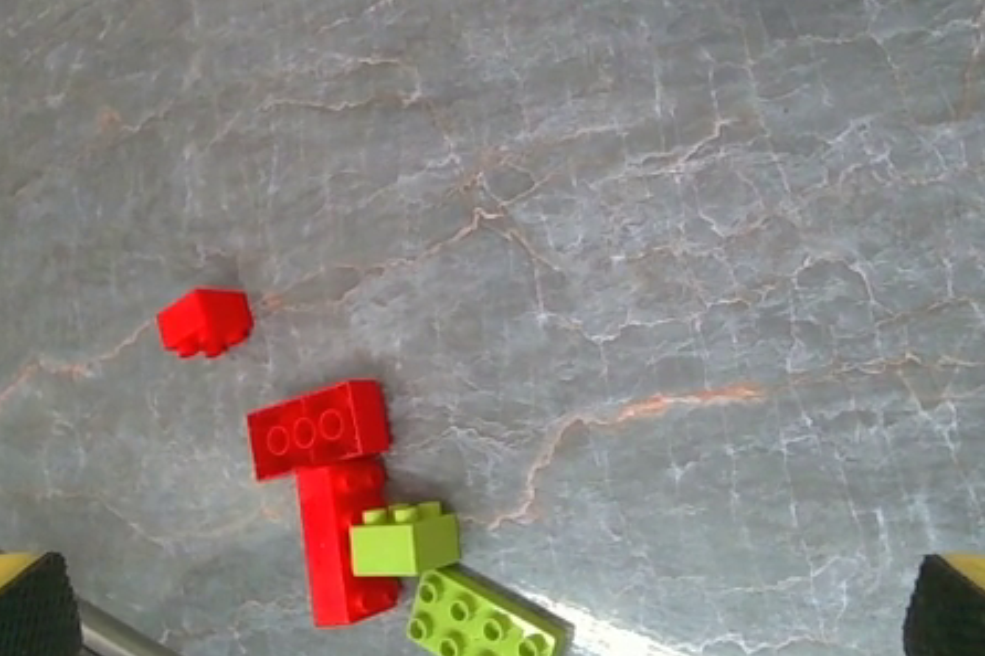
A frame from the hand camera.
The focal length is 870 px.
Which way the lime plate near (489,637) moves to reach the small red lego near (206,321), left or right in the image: left.
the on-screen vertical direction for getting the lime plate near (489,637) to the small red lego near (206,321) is up
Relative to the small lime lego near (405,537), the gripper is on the right.
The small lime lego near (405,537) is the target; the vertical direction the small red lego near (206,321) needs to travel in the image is down.
